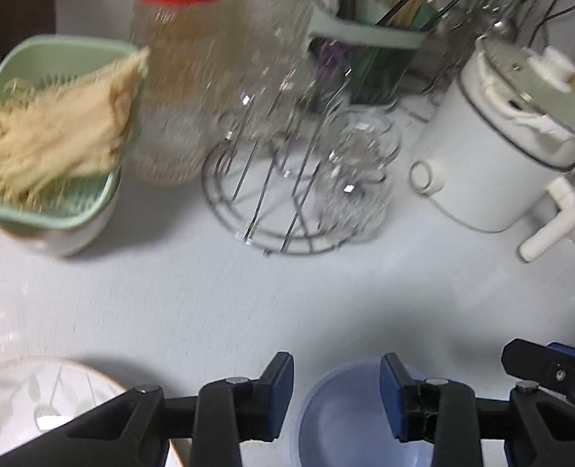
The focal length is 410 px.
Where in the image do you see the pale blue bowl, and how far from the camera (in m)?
(355, 427), 0.293 m

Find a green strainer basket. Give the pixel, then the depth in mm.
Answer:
(85, 57), 261 mm

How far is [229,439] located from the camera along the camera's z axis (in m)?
0.073

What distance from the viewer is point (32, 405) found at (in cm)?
22.2

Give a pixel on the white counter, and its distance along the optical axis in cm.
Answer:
(284, 295), 35.0 cm

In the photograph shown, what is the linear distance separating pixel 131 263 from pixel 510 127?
1.197 ft

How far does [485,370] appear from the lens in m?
0.349

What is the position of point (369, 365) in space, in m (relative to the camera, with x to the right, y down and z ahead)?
(0.062, 0.102, 0.302)

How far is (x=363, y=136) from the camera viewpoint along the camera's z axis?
0.299 metres

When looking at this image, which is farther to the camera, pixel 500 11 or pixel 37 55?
pixel 500 11

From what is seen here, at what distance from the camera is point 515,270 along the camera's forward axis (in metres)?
0.437

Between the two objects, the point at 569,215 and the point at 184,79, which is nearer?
the point at 184,79

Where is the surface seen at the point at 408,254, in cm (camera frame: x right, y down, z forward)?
(12.3, 2.0, 41.0)

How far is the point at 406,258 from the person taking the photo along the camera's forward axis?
0.406 metres

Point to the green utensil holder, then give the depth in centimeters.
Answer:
(366, 32), 40.6 centimeters

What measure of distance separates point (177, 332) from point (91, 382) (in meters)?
0.091

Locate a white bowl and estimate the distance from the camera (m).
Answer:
[59, 240], 0.261 m

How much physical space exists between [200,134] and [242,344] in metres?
0.190

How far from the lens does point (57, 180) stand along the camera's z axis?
0.253 metres

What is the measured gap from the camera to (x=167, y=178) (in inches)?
15.10

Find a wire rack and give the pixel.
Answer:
(278, 185)

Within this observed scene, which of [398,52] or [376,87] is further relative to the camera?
[376,87]

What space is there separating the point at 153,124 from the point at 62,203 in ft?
0.351
